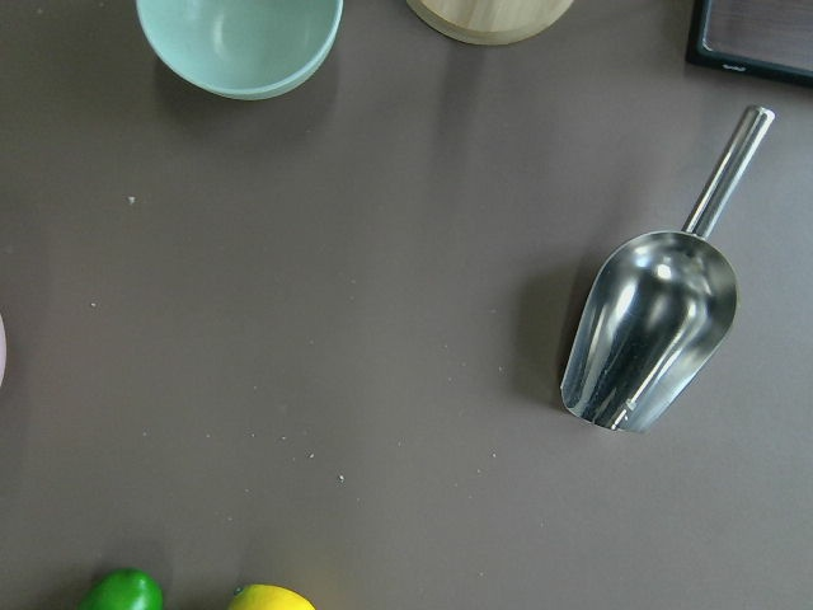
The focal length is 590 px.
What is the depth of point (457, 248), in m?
0.440
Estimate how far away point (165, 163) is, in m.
0.437
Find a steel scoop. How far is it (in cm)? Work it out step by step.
Location: (662, 301)
Endpoints: (640, 236), (734, 313)
Size in pixels = sqrt((734 - 640)**2 + (313 - 236)**2) = 122 px
Actual size ~ 8.3 cm
Distance from the camera = focal length * actual size / size in pixels = 590 * 8.3 / 122 = 40.1 cm
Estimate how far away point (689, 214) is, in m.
0.445
